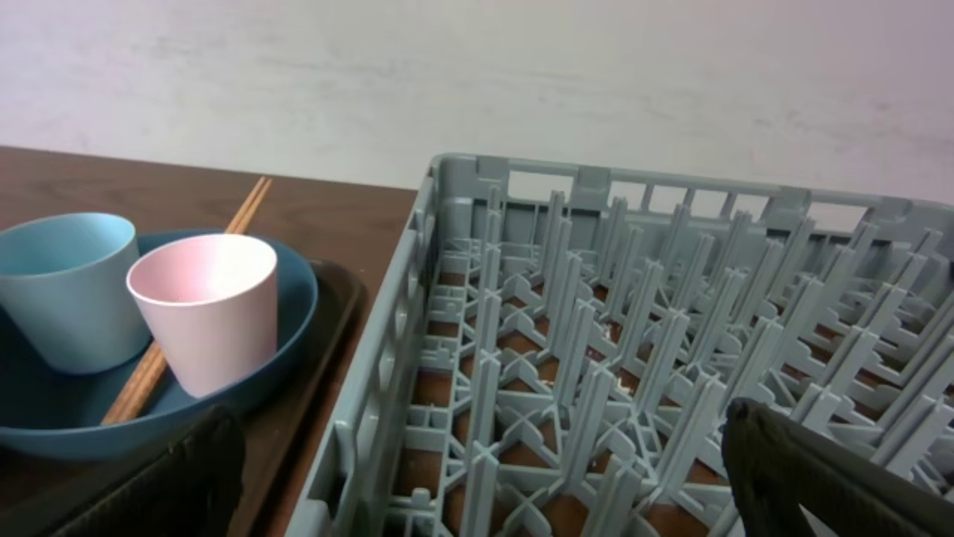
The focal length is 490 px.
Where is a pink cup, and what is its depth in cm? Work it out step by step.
Location: (203, 285)
Edges: (185, 239), (254, 371)
Size in the image = √((254 − 185)² + (371 − 239)²) = 149 px
Actual size ≈ 9.1 cm
Distance from the camera = focal length × actual size ÷ size in the image = 490 × 9.1 ÷ 149 = 29.9 cm
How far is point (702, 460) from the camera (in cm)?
27.6
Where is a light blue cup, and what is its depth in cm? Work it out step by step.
Location: (67, 252)
Edges: (61, 215), (81, 373)
Size in the image = √((81 − 61)² + (373 − 215)²) = 159 px
Actual size ≈ 10.0 cm
Distance from the camera = focal length × actual size ÷ size in the image = 490 × 10.0 ÷ 159 = 30.8 cm
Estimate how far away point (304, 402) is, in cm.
30.8
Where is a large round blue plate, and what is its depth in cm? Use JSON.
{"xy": [54, 403], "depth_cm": 28.5}
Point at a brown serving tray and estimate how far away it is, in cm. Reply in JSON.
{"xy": [32, 475], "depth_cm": 25.1}
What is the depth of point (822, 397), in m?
0.281
